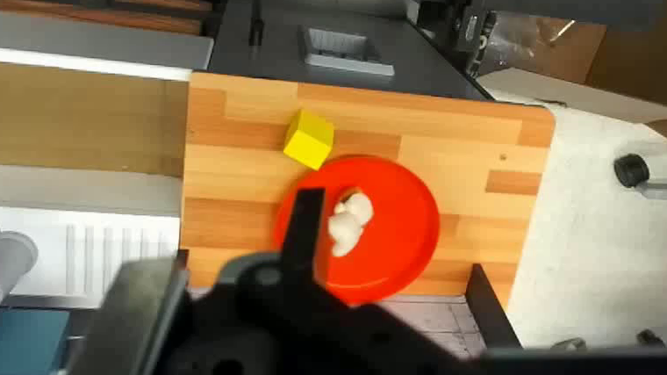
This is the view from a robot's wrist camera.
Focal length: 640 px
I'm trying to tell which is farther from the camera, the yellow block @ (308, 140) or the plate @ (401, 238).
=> the plate
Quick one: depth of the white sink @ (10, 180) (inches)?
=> 28.1 inches
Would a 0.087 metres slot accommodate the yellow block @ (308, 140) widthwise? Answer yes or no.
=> yes
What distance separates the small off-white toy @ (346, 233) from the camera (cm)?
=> 67.9 centimetres
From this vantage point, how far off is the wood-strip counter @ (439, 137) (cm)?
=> 70.3 centimetres
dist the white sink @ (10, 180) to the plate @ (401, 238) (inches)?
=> 17.3 inches
